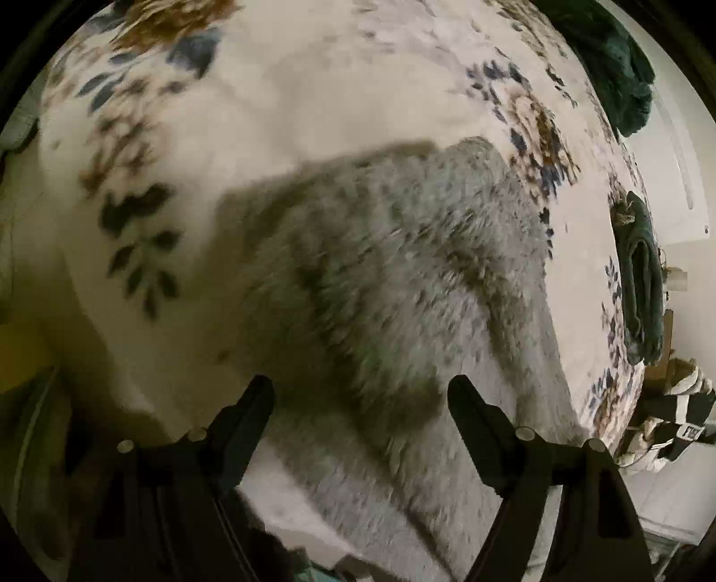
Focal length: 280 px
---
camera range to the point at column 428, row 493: 5 inches.
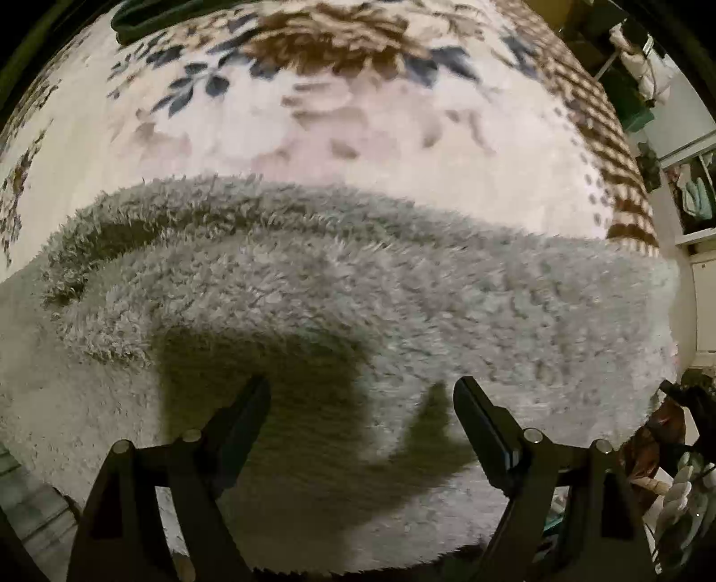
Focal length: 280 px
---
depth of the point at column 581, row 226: 6 inches.
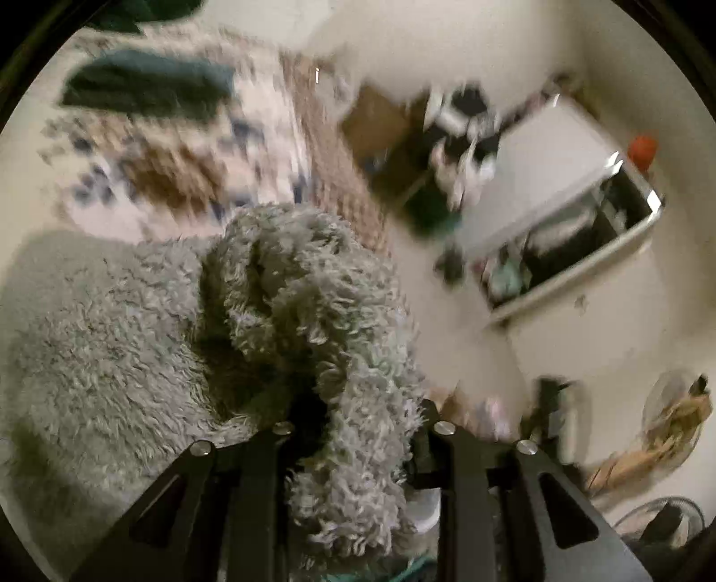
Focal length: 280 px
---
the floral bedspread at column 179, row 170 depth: 8 inches.
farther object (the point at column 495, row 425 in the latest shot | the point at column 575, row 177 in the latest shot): The point at column 575, row 177 in the latest shot.
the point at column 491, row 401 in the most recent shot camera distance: 46 inches.
